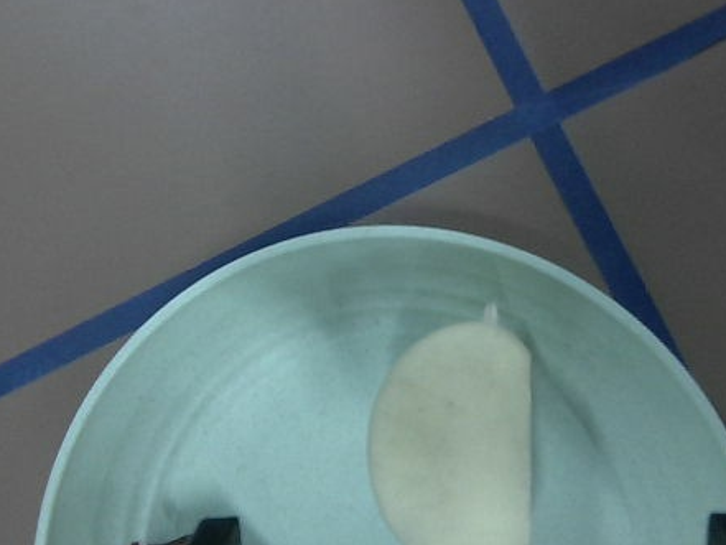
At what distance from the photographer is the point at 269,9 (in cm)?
24.5

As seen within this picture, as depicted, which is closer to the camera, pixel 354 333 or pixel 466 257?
pixel 466 257

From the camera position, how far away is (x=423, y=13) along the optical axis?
236 mm

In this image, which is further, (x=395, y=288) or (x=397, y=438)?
(x=395, y=288)

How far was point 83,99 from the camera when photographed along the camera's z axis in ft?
0.834

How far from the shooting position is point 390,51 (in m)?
0.237

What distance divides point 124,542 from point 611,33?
0.213m

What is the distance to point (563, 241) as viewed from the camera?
225mm

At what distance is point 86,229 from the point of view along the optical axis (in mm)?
252

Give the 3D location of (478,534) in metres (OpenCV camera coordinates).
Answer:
(0.028, 0.064, 0.187)

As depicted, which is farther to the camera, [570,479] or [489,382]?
[570,479]

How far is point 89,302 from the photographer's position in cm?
25.1

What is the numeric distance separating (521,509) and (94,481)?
0.124 meters

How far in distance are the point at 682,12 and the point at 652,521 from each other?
0.150 m

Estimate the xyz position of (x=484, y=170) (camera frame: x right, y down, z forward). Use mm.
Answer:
(37, -31, 230)

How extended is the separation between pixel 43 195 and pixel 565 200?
0.168 metres

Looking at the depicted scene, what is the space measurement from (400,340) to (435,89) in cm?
7.8

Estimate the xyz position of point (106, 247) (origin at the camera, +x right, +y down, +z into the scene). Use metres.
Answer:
(-0.082, -0.008, 0.251)

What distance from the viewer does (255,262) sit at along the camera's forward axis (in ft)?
0.701

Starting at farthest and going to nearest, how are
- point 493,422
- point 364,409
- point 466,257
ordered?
point 364,409, point 466,257, point 493,422

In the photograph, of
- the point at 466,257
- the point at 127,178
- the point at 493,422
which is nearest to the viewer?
the point at 493,422

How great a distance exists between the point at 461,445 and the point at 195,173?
4.81 inches

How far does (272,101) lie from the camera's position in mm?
243
